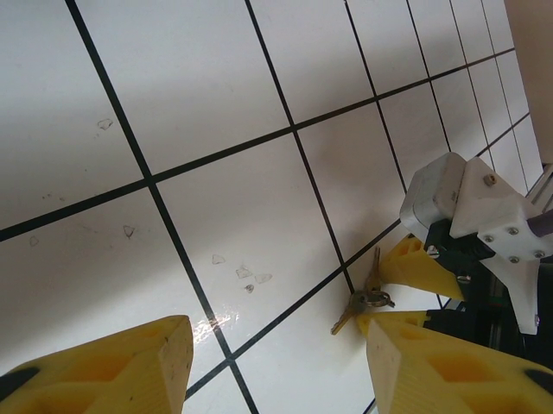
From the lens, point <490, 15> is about 45.7 centimetres away.
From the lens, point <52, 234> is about 13.5 centimetres away.
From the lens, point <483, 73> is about 42.5 centimetres away.
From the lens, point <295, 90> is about 22.3 centimetres away.
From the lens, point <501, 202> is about 14.7 centimetres away.
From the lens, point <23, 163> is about 13.1 centimetres away.
